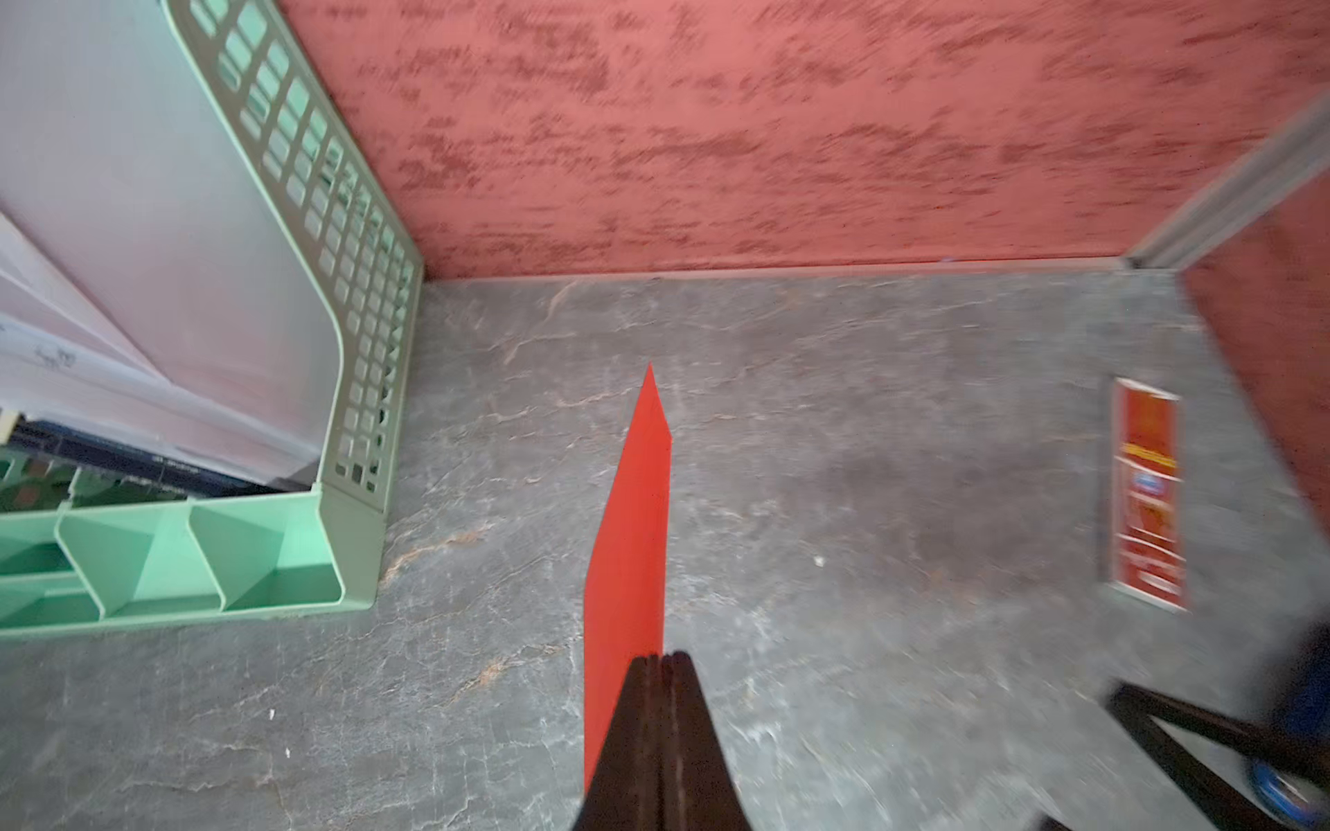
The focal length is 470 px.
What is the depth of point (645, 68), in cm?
34.7
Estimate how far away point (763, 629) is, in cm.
37.0
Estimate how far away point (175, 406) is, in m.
0.269
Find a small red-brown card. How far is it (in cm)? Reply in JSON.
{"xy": [1147, 561], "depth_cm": 38.3}
